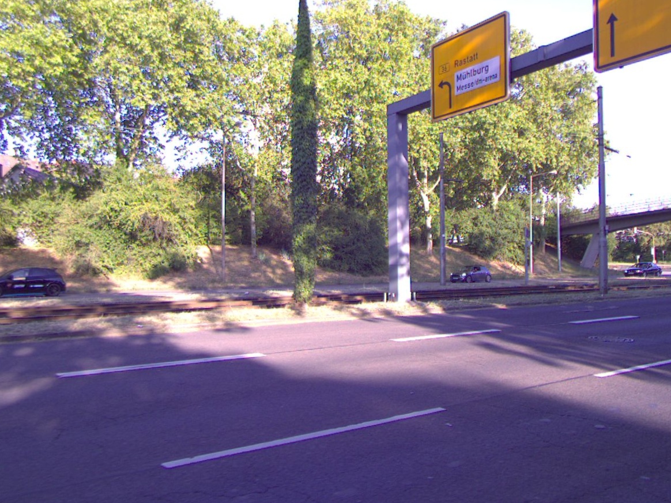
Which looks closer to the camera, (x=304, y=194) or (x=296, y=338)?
(x=296, y=338)

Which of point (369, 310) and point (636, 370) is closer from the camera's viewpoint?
point (636, 370)

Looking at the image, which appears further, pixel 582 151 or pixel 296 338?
pixel 582 151

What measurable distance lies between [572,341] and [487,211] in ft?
170

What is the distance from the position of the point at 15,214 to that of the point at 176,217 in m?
11.1

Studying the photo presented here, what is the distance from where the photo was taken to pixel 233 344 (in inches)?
386

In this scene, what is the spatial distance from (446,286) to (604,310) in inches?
479

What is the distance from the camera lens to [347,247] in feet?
155

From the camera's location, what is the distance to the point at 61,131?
39.0 m

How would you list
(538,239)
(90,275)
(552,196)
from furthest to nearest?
1. (552,196)
2. (538,239)
3. (90,275)

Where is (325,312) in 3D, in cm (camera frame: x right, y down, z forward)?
(-25, 146, 1410)

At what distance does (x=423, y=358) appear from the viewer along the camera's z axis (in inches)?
340

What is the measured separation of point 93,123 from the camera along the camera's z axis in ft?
118

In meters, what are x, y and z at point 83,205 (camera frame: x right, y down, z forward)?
(-16.00, -2.81, 35.35)

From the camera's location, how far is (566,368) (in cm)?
793

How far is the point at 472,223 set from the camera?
60289 millimetres

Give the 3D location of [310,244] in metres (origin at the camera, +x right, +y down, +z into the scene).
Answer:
(-0.67, -0.18, 14.85)

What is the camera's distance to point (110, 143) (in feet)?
130

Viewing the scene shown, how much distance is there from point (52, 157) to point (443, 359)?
3729cm

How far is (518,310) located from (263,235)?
35.4 meters

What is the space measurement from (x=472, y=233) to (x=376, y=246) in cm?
1634

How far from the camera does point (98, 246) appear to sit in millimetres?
34955

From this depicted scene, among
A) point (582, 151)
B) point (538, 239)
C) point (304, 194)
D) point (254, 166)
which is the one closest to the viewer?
point (304, 194)
